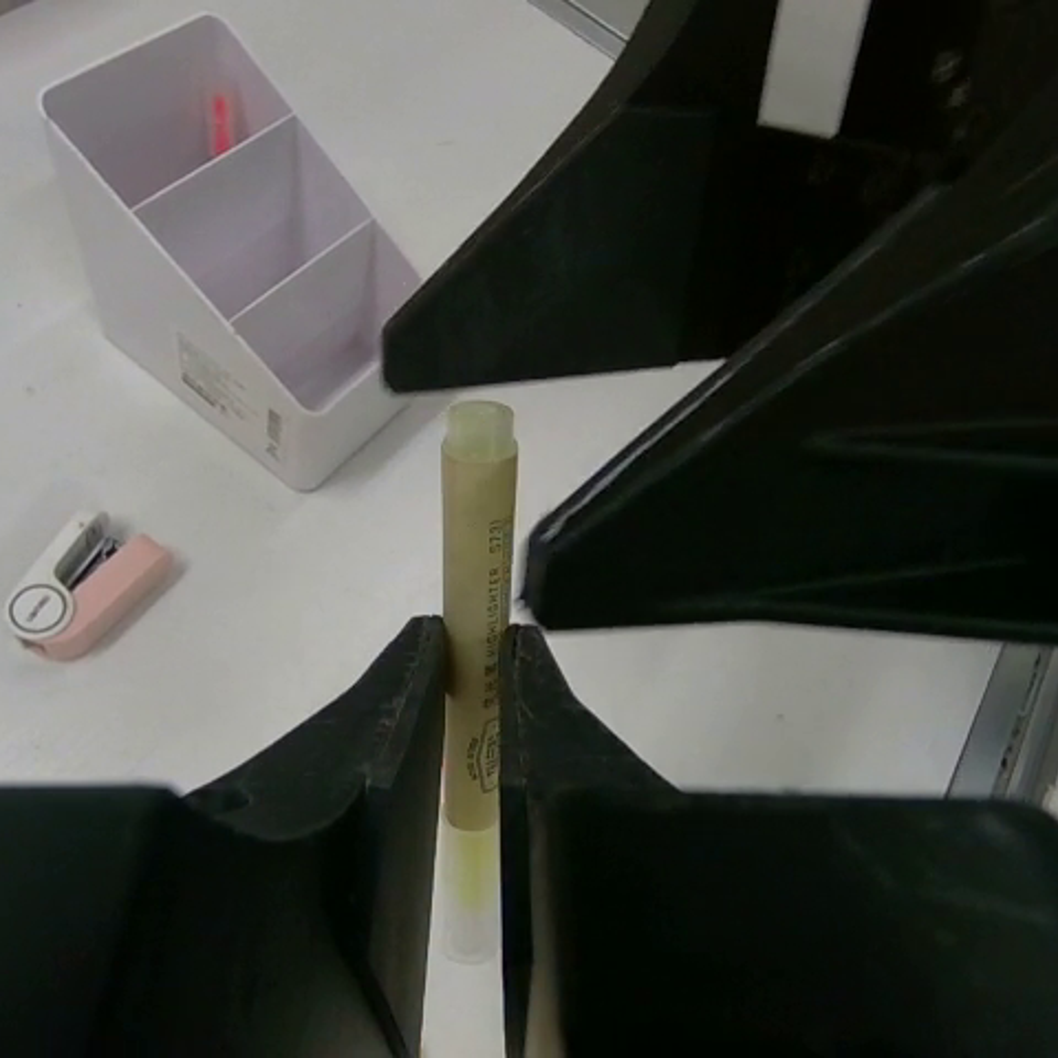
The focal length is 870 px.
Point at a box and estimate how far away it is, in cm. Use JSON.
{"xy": [287, 325], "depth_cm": 38.5}
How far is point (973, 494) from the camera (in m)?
0.101
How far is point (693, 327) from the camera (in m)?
0.180
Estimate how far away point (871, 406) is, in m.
0.092
